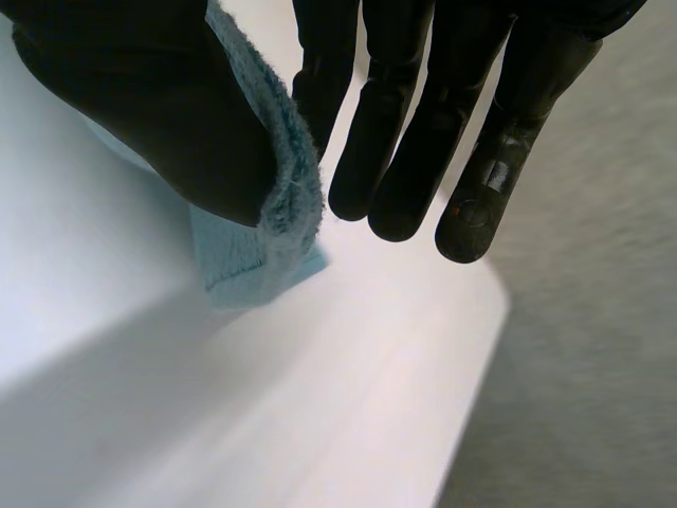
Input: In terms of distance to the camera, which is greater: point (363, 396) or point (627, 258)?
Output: point (627, 258)
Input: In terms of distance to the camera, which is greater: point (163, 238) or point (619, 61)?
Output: point (619, 61)
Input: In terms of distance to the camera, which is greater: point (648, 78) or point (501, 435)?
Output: point (501, 435)
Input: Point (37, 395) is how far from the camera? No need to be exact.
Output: 24 centimetres
